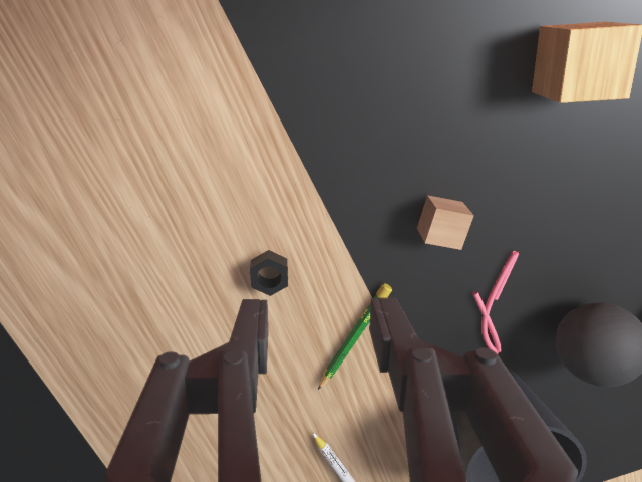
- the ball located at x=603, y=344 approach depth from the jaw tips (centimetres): 15
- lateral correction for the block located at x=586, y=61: right
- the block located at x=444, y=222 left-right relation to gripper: right
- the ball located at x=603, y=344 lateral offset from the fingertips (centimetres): right by 20
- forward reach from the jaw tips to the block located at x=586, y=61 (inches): 6
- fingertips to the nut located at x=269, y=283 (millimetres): 220
